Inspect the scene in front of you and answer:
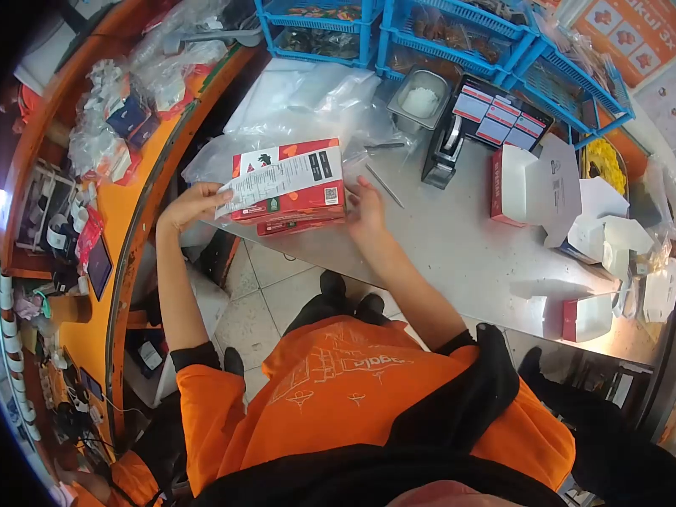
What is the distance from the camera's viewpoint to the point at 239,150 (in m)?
0.493

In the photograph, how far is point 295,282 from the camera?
132.3 centimetres

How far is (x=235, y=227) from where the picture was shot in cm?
55.6

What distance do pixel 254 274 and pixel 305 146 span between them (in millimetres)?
1122

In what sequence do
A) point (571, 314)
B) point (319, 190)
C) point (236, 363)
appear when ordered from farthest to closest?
point (236, 363), point (571, 314), point (319, 190)

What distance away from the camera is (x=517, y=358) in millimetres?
1199

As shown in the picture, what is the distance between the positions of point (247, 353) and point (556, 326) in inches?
55.91

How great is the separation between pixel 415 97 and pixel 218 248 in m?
1.175

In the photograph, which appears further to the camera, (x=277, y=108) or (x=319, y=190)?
(x=277, y=108)

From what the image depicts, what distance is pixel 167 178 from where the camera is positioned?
642 mm

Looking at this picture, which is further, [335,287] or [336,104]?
[335,287]

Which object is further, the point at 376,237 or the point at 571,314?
the point at 571,314

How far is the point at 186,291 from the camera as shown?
1.072 ft

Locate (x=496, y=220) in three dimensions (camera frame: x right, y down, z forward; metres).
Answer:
(0.359, -0.077, 0.511)

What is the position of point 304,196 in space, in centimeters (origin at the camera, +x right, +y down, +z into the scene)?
(-4.9, -8.0, 36.2)

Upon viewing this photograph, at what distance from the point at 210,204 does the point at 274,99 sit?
0.348 meters

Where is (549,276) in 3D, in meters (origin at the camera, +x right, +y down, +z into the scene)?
(0.528, 0.058, 0.492)

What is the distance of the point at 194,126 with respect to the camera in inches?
25.69

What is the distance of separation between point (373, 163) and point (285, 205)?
0.277m

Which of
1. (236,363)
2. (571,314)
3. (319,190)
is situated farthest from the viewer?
(236,363)

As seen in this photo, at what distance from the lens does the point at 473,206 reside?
531 millimetres

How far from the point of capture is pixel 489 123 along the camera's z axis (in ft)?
1.584

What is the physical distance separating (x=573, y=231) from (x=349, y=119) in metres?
0.664
